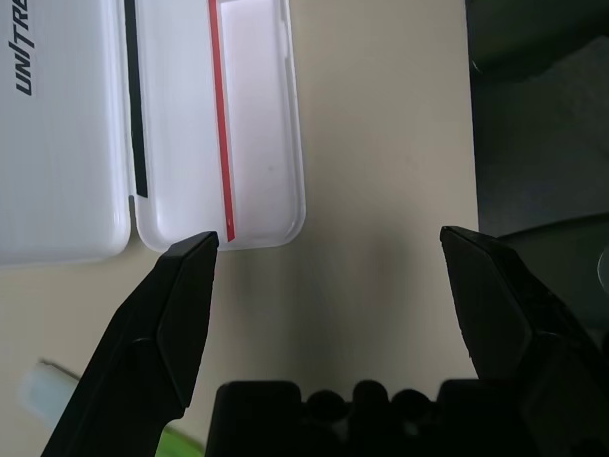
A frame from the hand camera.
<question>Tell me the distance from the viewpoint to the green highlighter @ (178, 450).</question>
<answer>Looks like 194 millimetres.</answer>
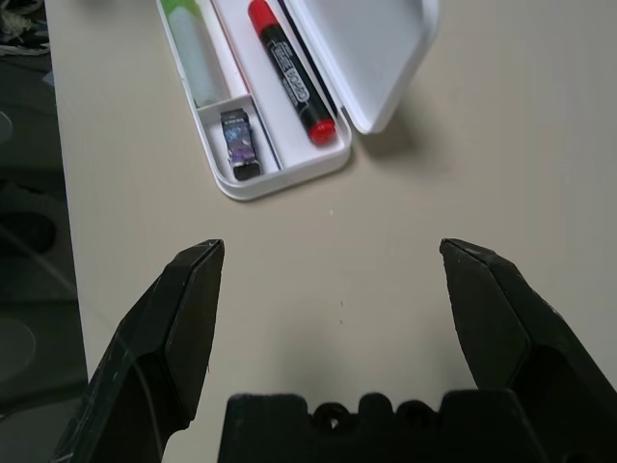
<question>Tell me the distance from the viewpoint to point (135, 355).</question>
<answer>Looks like 74 millimetres.</answer>
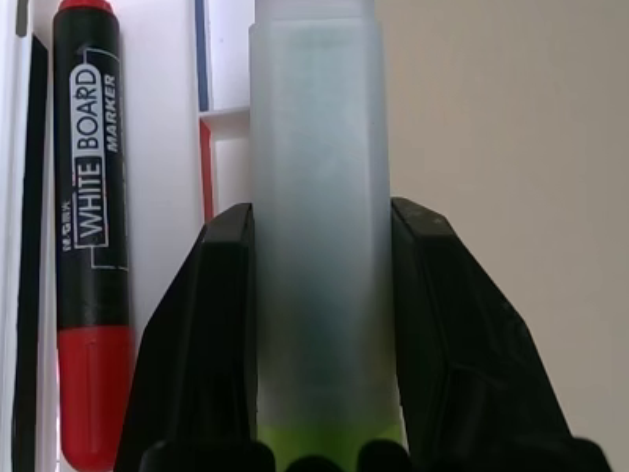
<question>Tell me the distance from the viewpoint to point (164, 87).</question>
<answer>Looks like 168 millimetres.</answer>
